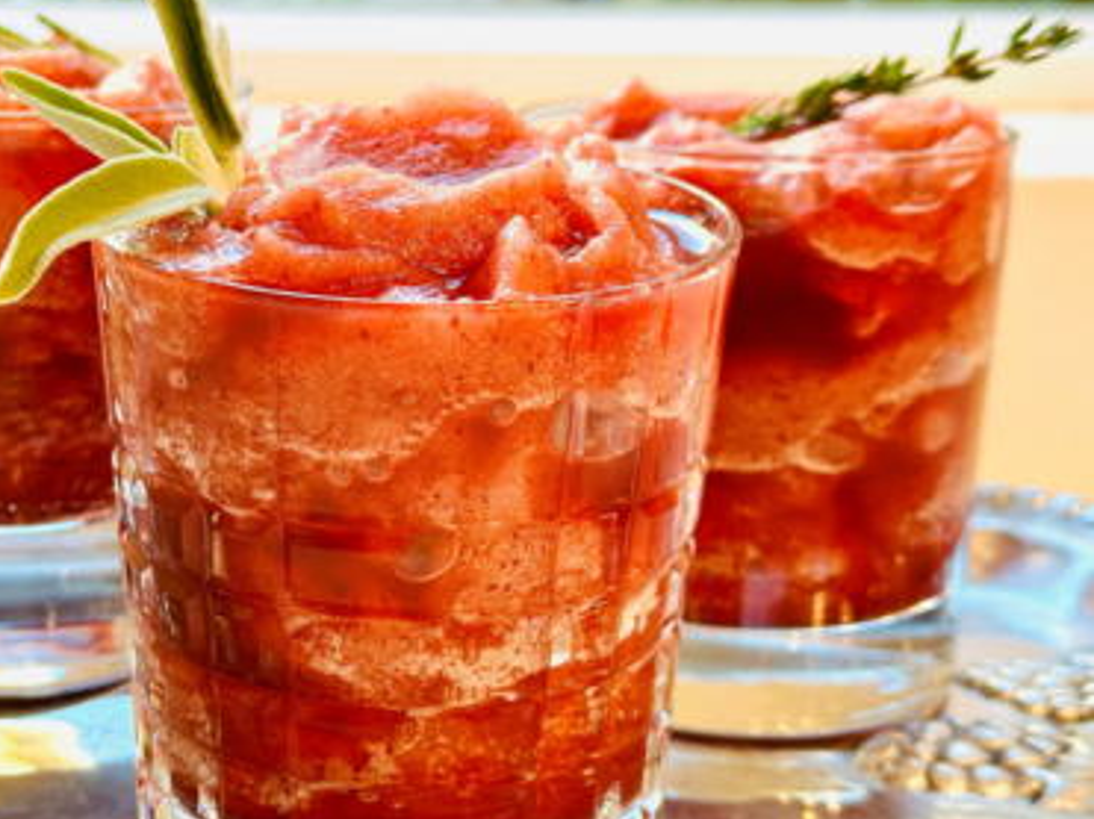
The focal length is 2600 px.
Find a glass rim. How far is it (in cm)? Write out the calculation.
Position in the image: (608, 293)
Endpoints: (95, 240), (738, 251)
Size in the image = √((738 − 95)² + (251 − 240)²) = 643 px
Physical size ≈ 8.7 cm
Distance = focal length × physical size ÷ size in the image = 2600 × 8.7 ÷ 643 = 35.2 cm
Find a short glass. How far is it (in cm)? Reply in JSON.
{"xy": [408, 596], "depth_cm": 33.5}
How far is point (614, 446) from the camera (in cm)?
33.9
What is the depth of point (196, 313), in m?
0.331
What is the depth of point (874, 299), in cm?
39.7
